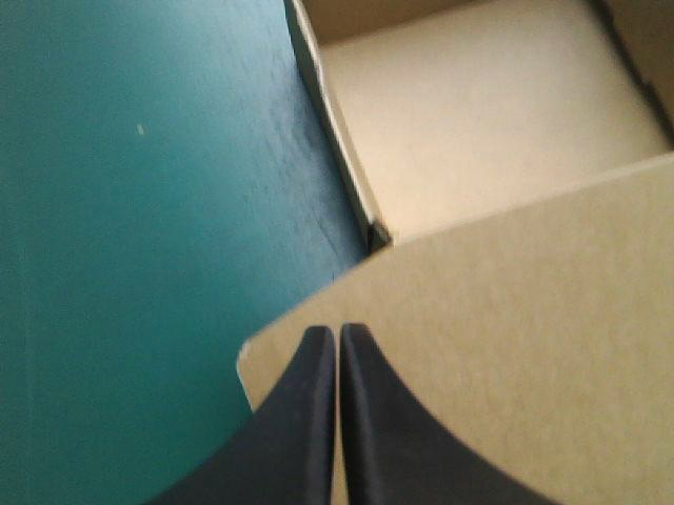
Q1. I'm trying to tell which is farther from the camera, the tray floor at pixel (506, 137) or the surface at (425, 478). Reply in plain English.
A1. I think the tray floor at pixel (506, 137).

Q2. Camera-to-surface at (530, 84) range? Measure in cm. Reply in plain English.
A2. I'd say 40 centimetres.

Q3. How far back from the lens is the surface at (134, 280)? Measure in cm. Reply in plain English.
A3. 37 centimetres.

